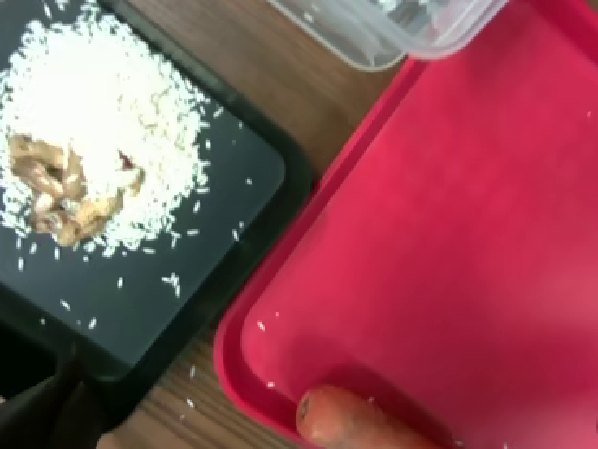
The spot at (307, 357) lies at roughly 32 cm from the camera.
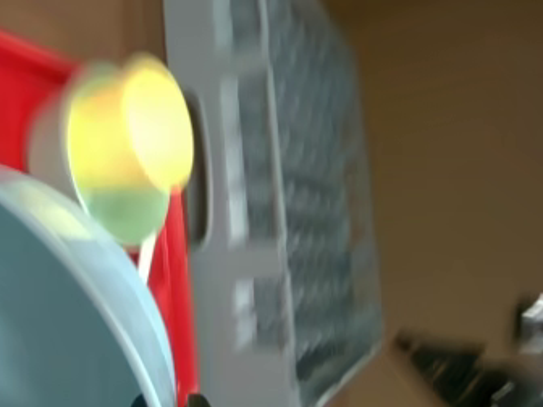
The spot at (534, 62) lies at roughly 88 cm from the camera.
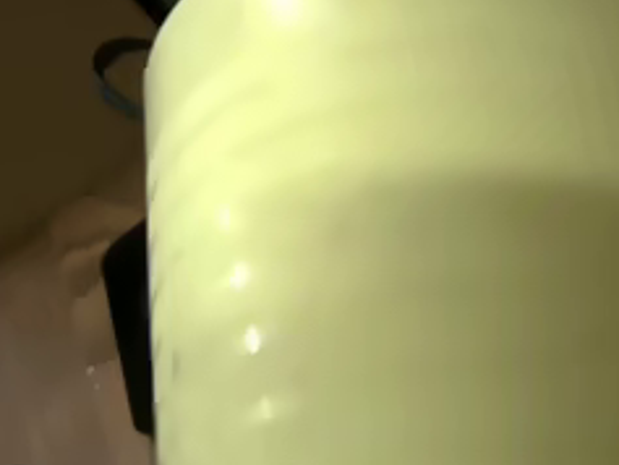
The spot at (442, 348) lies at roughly 7 cm from the camera.
